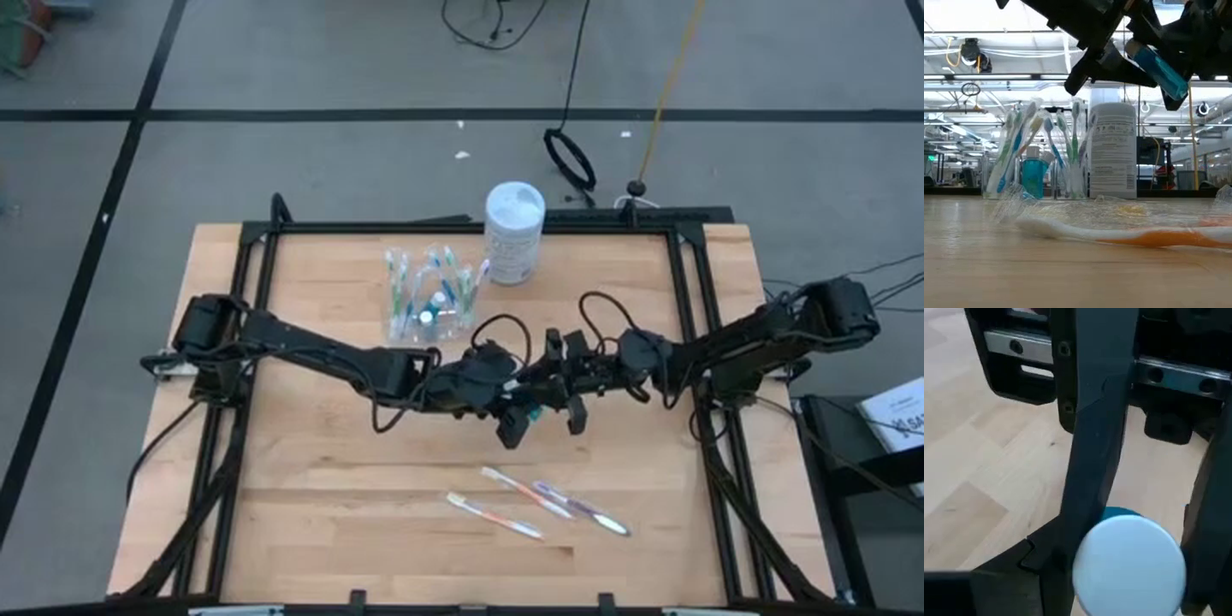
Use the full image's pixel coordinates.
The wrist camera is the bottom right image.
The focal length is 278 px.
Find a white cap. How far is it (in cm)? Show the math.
Pixel: (1130, 564)
Edge pixels: (1073, 561), (1184, 561)
Span in the image = 1184 − 1073 = 111 px
Physical span ≈ 2.2 cm
Depth = focal length × physical span / span in the image = 278 × 2.2 / 111 = 5.5 cm
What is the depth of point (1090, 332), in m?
0.081
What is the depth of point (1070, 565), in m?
0.064
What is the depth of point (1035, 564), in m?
0.062
